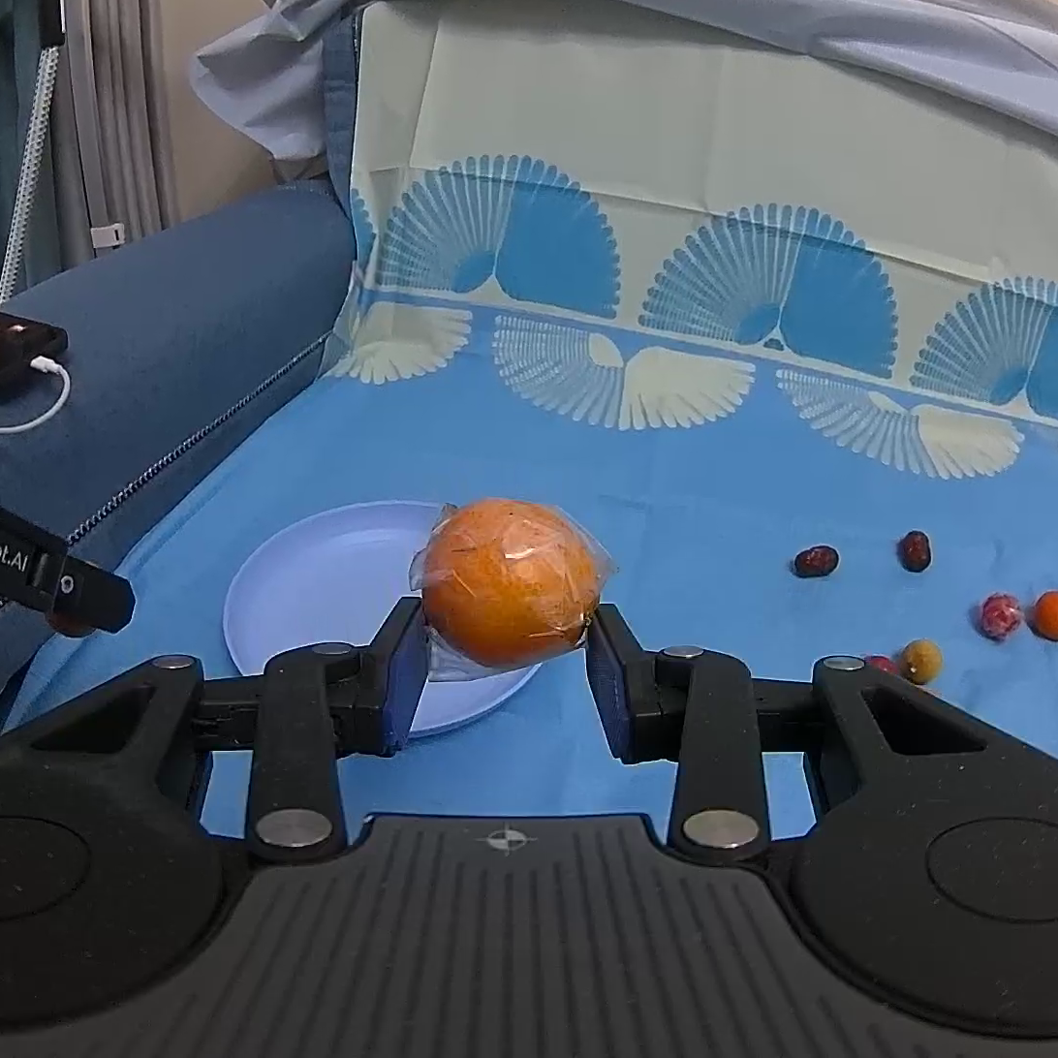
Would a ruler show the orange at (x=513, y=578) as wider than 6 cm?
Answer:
no
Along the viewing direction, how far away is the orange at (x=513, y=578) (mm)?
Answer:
133 mm
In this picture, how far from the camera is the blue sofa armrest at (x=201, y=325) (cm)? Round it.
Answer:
55 cm
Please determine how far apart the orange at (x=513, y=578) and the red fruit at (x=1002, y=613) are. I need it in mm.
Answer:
435 mm
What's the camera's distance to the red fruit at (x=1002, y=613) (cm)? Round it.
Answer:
40 cm
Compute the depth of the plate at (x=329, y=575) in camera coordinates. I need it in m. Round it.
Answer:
0.46 m
